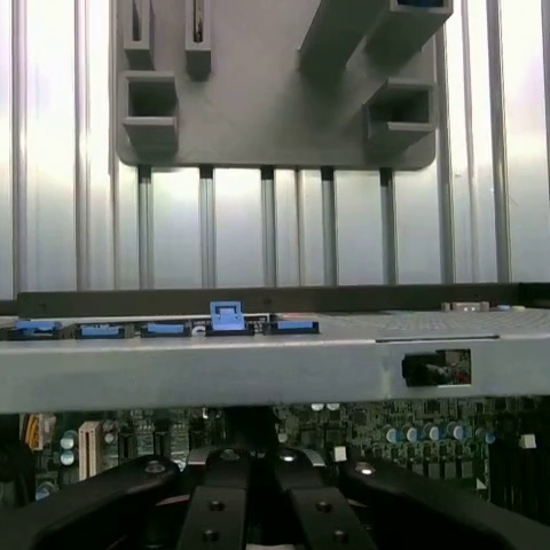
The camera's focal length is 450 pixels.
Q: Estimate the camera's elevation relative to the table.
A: Roughly 11.3 inches.
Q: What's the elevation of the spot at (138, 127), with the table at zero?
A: Roughly 1.3 inches.
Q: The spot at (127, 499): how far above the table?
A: Roughly 7.7 inches.
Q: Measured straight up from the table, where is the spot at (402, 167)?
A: Roughly 0.0 inches.
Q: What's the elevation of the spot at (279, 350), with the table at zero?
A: Roughly 6.6 inches.
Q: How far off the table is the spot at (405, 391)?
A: Roughly 6.6 inches.
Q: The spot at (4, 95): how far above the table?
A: Roughly 0.0 inches.
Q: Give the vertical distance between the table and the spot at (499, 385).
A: Roughly 6.6 inches.
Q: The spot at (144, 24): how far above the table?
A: Roughly 1.1 inches.
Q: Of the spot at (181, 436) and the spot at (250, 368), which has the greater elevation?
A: The spot at (250, 368).
